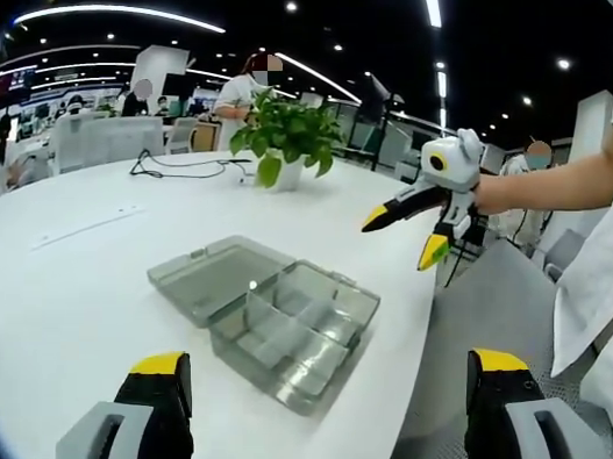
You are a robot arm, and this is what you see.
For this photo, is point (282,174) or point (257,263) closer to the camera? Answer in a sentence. When point (282,174) and point (257,263) are compared by distance to the camera, the closer is point (257,263).
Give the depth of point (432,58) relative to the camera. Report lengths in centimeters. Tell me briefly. The picture puts point (432,58) at a depth of 294.0 centimeters.
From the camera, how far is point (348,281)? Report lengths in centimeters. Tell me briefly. The z-distance from the camera to point (348,281) is 29.7 centimeters.
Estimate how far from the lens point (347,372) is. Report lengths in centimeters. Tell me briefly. Point (347,372) has a depth from the camera of 21.9 centimeters.
